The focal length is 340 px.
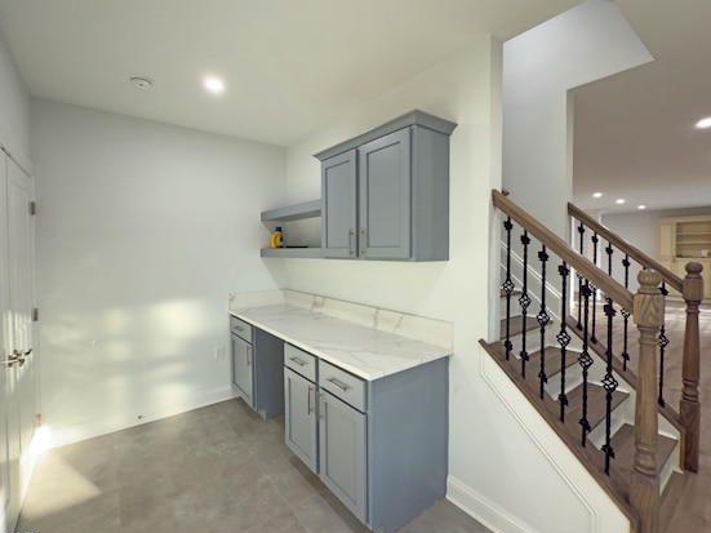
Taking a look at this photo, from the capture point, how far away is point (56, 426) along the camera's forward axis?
8.43ft

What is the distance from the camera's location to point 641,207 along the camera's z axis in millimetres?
9192

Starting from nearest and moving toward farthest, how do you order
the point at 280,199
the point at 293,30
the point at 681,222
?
the point at 293,30 → the point at 280,199 → the point at 681,222

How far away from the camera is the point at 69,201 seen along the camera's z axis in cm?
255

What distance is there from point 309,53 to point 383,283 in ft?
5.28

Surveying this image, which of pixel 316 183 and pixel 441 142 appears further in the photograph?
pixel 316 183

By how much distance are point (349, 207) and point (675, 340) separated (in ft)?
20.5

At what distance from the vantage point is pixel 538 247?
9.94ft

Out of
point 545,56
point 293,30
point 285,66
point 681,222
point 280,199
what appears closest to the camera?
point 293,30

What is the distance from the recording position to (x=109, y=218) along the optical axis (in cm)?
272

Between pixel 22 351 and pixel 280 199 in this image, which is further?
pixel 280 199

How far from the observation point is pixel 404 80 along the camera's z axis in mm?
2308

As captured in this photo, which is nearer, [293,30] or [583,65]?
[293,30]

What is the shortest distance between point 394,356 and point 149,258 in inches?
92.6

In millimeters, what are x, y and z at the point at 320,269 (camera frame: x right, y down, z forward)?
(-349, 21, 3270)

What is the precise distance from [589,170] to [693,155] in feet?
3.46

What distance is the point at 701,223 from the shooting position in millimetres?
9121

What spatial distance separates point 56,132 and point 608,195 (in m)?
8.87

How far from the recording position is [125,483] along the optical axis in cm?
220

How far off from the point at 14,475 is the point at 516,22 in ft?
12.1

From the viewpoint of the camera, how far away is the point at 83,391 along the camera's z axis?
267cm

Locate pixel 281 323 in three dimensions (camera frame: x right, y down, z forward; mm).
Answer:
(-615, 466, 2772)

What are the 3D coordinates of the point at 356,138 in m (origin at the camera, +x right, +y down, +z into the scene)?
(0.00, -0.83, 2.17)
